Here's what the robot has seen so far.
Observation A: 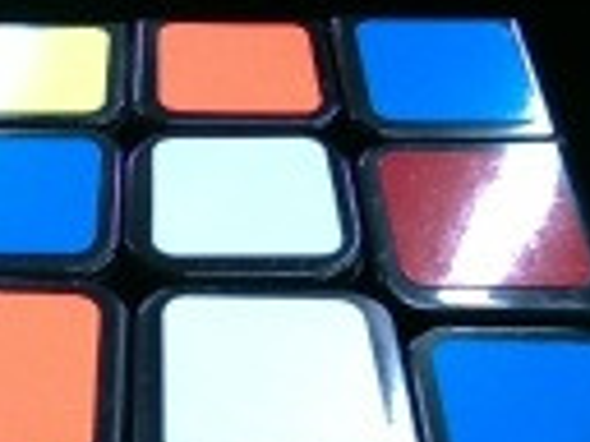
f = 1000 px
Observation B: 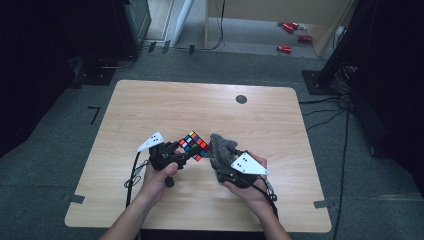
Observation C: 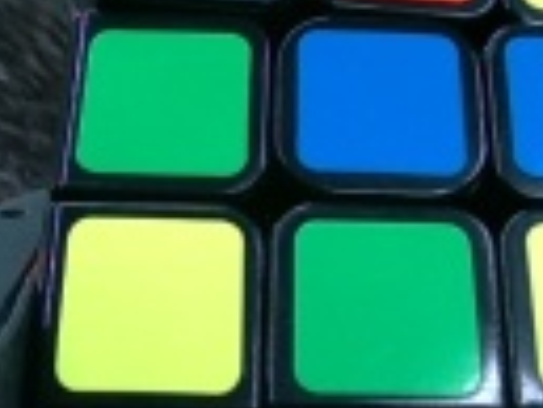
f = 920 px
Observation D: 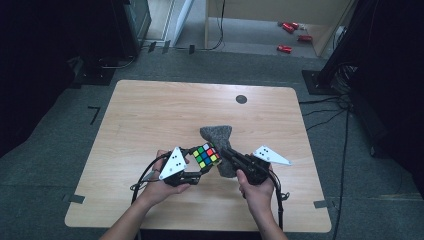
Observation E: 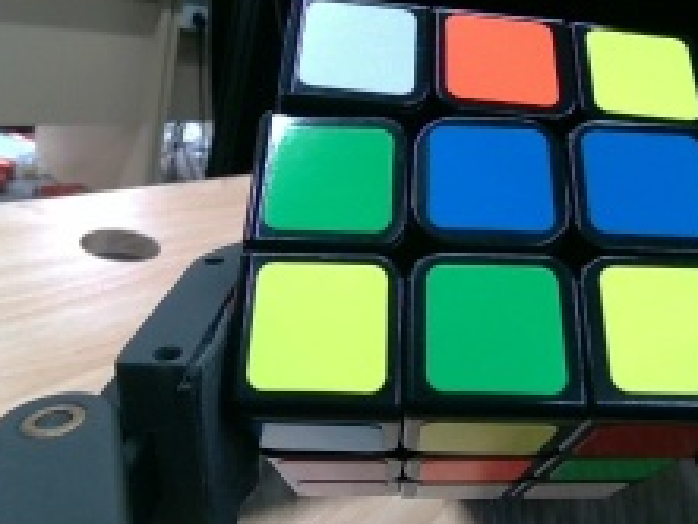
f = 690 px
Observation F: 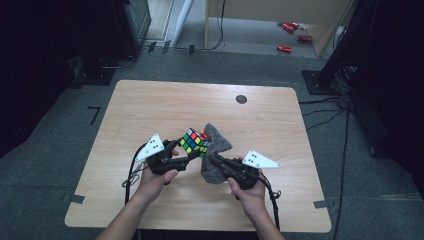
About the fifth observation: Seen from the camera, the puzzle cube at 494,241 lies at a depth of 0.085m.
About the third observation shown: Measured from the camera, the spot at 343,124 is 0.090m away.
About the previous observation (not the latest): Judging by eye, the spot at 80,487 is 0.062m from the camera.
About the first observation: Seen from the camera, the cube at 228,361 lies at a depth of 0.079m.
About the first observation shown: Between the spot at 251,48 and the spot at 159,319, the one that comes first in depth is the spot at 159,319.
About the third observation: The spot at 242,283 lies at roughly 0.083m from the camera.
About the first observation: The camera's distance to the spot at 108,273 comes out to 0.085m.
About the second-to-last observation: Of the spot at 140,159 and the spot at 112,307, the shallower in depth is the spot at 112,307.
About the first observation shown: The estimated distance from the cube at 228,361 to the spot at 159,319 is 0.007m.
